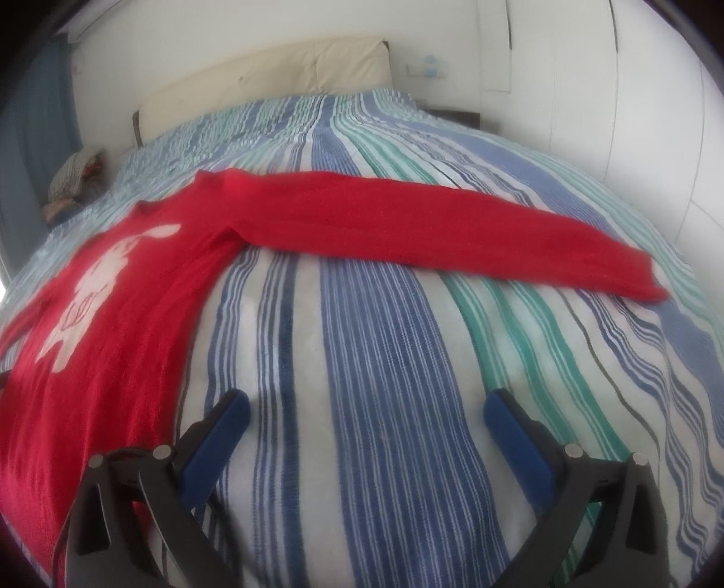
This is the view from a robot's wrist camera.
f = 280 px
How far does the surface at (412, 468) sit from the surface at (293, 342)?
7.2 centimetres.
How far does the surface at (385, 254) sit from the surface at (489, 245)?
6.7 centimetres.
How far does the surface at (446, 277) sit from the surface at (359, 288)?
4.7 centimetres.
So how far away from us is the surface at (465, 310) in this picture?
12.6 centimetres.
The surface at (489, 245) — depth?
15.9 centimetres.
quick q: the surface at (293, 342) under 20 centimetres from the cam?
Yes.
